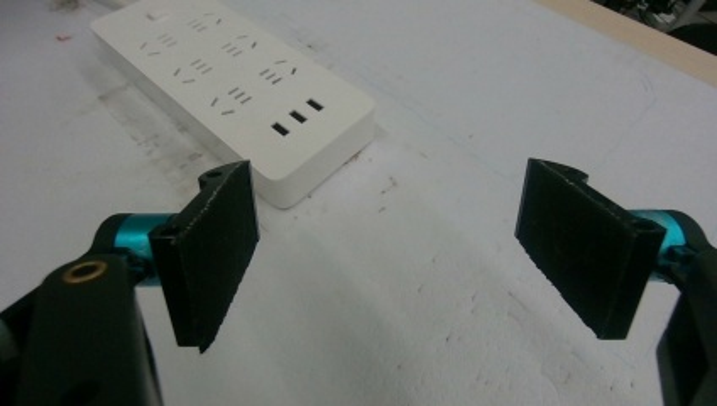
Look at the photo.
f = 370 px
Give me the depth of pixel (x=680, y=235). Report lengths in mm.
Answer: 78 mm.
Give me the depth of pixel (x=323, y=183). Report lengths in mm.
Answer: 231 mm.
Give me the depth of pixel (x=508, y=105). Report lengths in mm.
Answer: 273 mm.
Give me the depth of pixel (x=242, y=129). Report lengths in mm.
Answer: 215 mm.
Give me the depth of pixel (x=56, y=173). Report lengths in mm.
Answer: 231 mm.
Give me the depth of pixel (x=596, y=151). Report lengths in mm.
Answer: 250 mm.
